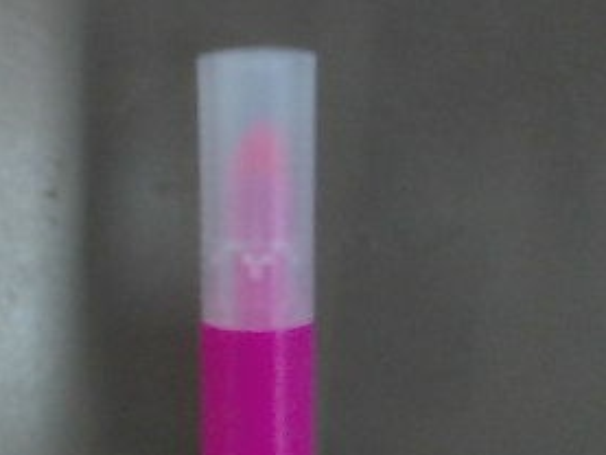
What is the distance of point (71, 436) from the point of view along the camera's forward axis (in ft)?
0.460

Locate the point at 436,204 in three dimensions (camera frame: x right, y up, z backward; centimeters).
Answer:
(1.9, 0.3, -14.7)

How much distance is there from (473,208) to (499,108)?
14 mm

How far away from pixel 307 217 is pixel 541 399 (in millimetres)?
46

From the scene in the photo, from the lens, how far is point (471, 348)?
15.0 cm

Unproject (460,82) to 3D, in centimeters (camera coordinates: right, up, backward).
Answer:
(2.1, 2.0, -14.7)

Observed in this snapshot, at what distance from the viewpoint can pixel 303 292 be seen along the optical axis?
13.7 cm

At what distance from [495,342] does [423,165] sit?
0.028m

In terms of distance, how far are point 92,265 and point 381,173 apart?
0.139 ft

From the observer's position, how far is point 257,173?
133mm

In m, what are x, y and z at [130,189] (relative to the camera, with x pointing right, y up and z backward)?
(-0.024, 0.005, -0.139)

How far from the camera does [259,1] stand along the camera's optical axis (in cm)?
14.1

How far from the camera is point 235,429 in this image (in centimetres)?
13.4

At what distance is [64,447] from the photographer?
0.140m

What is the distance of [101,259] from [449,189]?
5.0cm

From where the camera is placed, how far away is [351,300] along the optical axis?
14.6 centimetres

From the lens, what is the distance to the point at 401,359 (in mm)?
148

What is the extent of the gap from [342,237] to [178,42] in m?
0.035
